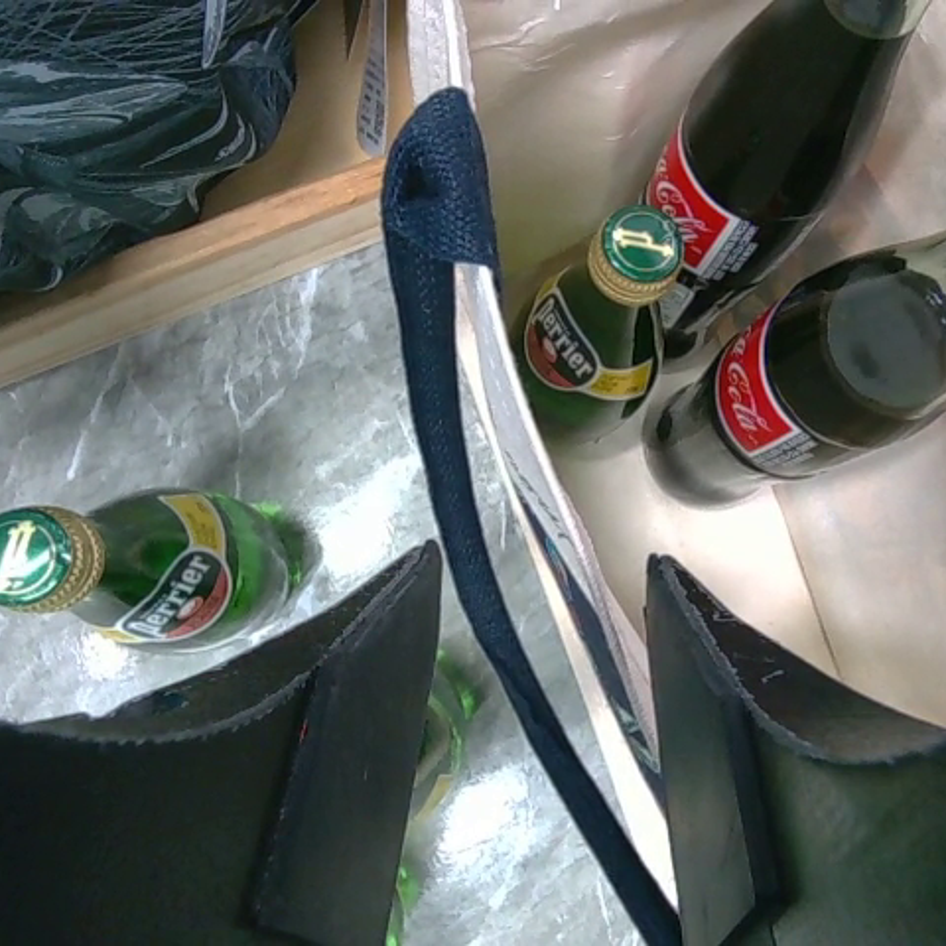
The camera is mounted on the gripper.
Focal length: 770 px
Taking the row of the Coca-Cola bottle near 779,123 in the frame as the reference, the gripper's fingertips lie below it.
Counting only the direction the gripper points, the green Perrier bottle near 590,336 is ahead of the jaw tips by 0.131 m.
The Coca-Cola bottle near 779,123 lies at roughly 0.222 m from the camera.
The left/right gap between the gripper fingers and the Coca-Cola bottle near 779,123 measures 0.064 m right.
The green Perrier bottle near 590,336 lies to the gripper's right.
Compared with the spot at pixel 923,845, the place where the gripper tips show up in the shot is higher.
